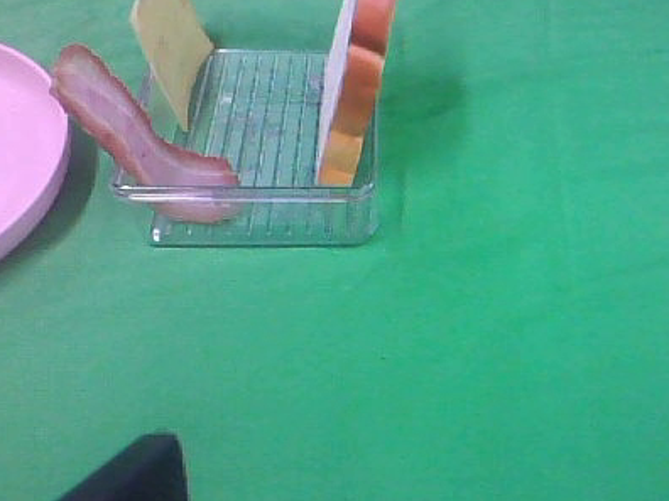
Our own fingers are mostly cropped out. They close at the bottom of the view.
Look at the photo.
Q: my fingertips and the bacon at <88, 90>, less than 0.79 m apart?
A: yes
